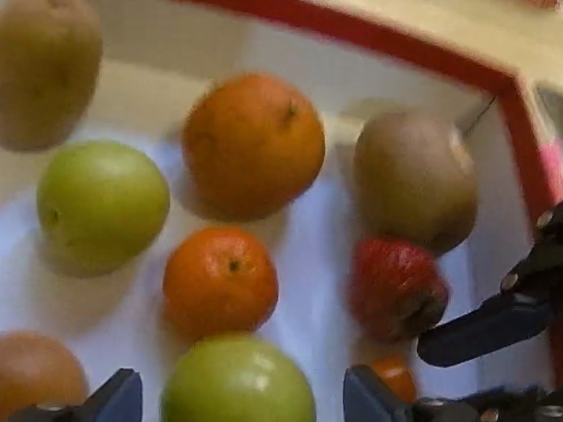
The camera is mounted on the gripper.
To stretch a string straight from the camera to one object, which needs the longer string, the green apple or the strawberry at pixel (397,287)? the strawberry
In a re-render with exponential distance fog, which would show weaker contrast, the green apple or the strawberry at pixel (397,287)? the strawberry
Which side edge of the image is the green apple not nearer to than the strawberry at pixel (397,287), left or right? right
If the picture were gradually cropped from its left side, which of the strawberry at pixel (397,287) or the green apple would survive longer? the strawberry
